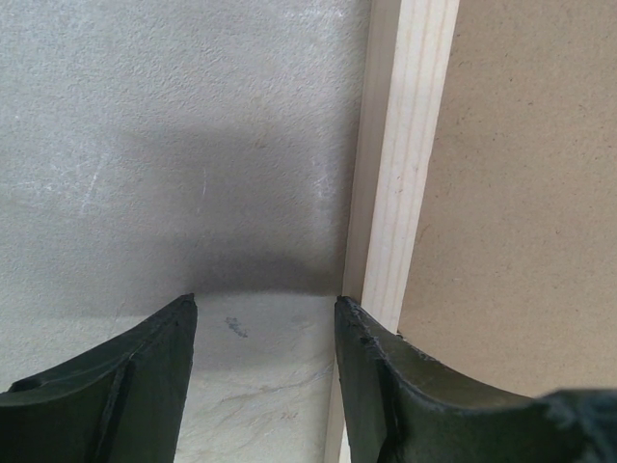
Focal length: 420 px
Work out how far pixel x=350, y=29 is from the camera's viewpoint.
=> Approx. 113 millimetres
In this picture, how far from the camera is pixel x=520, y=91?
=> Approx. 132 millimetres
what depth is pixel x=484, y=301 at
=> Approx. 175 millimetres
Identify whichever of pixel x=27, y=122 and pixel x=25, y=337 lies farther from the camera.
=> Pixel x=25, y=337
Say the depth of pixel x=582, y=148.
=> Approx. 147 millimetres
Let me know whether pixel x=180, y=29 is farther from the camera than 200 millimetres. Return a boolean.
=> False
